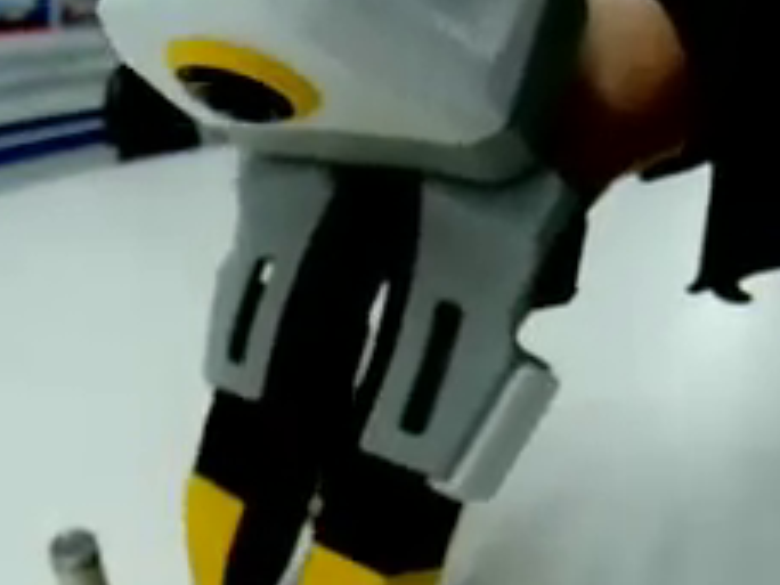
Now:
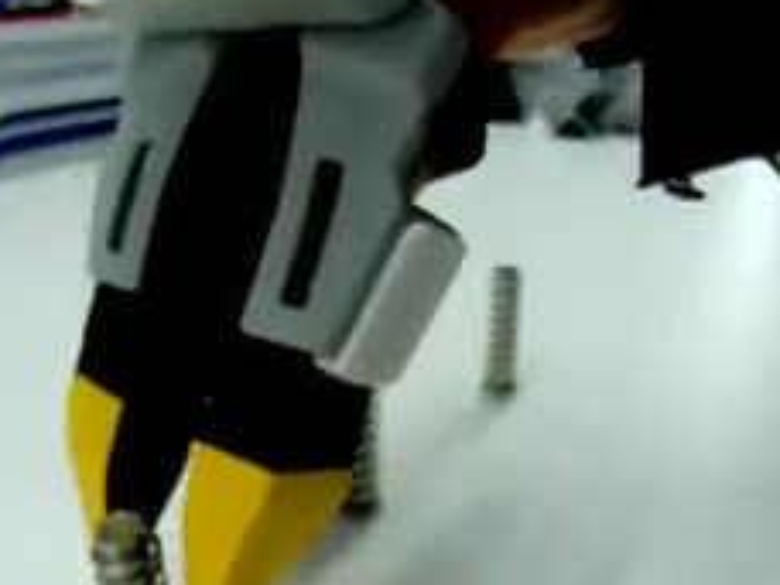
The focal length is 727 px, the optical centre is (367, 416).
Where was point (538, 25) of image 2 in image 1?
moved
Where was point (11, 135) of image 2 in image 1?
out of view
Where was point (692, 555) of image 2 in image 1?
[667, 568]
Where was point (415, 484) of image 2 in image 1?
hidden
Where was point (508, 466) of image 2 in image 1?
hidden
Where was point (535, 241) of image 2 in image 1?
hidden
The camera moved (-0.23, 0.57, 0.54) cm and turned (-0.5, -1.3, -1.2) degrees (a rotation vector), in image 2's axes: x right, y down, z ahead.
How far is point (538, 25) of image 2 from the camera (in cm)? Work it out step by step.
Same point in image 1: it moved, so can't triangulate
Depth by eye ≈ 13.2 cm
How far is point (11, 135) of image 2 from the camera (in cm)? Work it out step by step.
Same point in image 1: out of view, so can't triangulate
Depth by eye ≈ 201.7 cm
